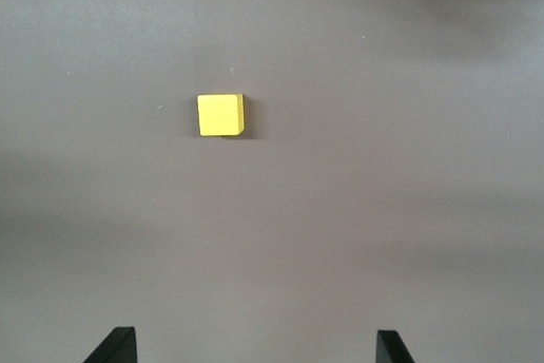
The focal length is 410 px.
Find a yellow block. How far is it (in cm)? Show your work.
Location: (219, 111)
Opposite edges: (199, 116), (242, 114)
Apparent span = √((242 − 199)² + (116 − 114)²) = 43 px
True span ≈ 5.4 cm
Depth = focal length × true span / apparent span = 410 × 5.4 / 43 = 51.5 cm
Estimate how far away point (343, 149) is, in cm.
55.8
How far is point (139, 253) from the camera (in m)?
0.618
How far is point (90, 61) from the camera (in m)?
0.546
